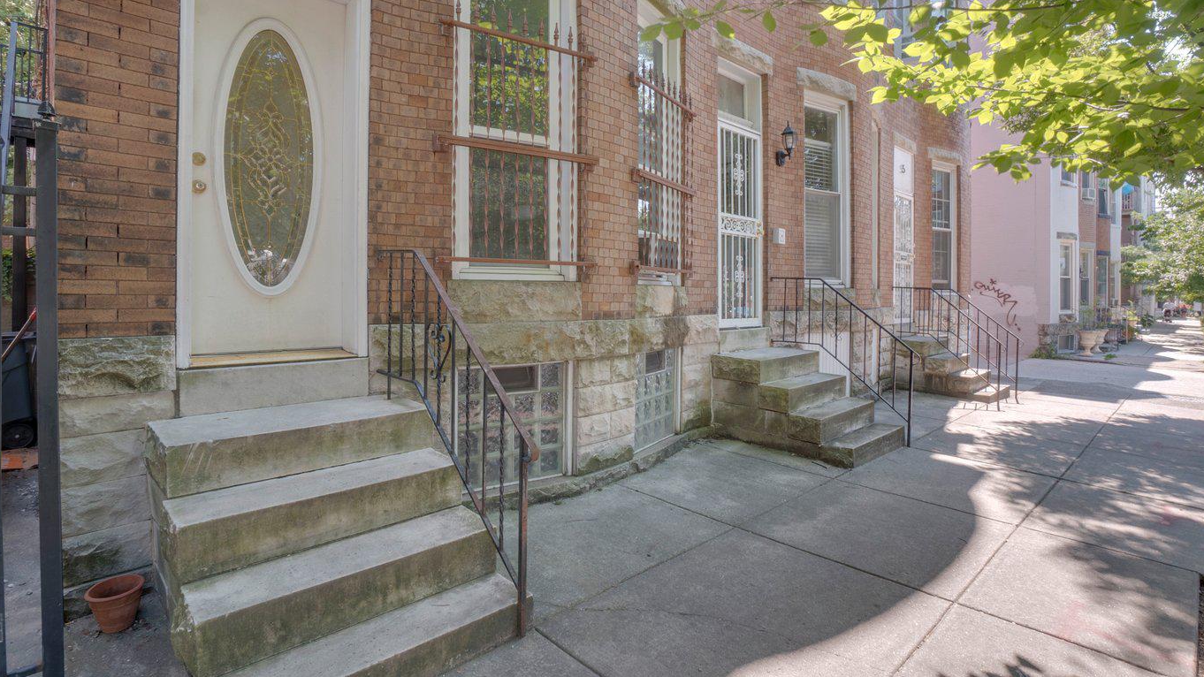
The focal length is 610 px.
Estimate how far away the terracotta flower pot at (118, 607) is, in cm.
286.1
